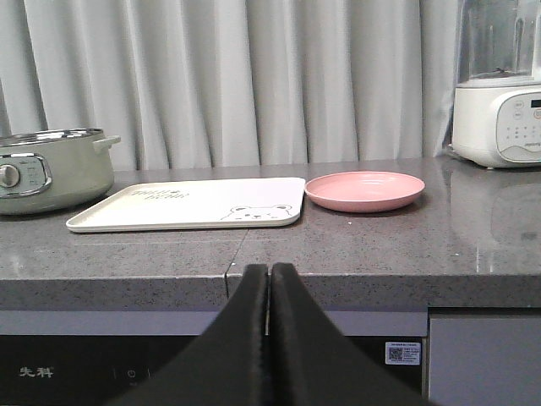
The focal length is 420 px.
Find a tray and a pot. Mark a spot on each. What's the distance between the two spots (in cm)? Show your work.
Tray: pixel (267, 202), depth: about 74.0 cm
Pot: pixel (55, 169), depth: about 75.6 cm
Gap across the image: about 38.4 cm
Depth gap = 75.6 - 74.0 = 1.6 cm
Straight-line distance = sqrt(gap across the image^2 + depth gap^2) = sqrt(38.4^2 + 1.6^2) = 38.4 cm
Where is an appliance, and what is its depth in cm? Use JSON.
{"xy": [496, 120], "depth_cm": 81.0}
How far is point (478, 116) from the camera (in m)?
0.855
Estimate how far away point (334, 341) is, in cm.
7.8
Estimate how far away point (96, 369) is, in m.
0.562
